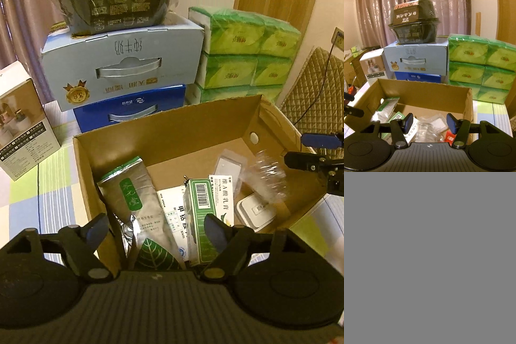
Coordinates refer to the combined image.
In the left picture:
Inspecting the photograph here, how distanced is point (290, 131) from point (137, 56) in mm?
298

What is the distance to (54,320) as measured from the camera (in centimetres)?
3.4

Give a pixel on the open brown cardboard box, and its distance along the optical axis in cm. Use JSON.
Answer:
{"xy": [166, 127], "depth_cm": 30.9}

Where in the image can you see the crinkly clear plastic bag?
(266, 180)

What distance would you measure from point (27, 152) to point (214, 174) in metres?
0.38

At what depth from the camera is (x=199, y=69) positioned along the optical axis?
1.230 ft

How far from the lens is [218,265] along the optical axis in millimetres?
66

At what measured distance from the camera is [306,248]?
69 millimetres

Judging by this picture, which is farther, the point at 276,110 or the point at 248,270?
the point at 276,110

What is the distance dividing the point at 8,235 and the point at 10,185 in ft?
0.38

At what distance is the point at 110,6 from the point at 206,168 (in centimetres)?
34.3

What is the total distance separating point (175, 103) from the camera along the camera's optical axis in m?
0.42

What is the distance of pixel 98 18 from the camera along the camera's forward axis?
217 millimetres

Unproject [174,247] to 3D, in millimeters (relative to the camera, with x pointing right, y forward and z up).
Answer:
(5, 256, -103)

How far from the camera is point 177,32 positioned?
0.28 m

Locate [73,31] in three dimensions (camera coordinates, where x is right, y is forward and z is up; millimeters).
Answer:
(-156, 231, 231)

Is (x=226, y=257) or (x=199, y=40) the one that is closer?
(x=226, y=257)

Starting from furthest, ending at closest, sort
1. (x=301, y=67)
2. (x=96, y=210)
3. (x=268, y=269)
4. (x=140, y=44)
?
1. (x=301, y=67)
2. (x=140, y=44)
3. (x=96, y=210)
4. (x=268, y=269)

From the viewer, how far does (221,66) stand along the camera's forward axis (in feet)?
1.18
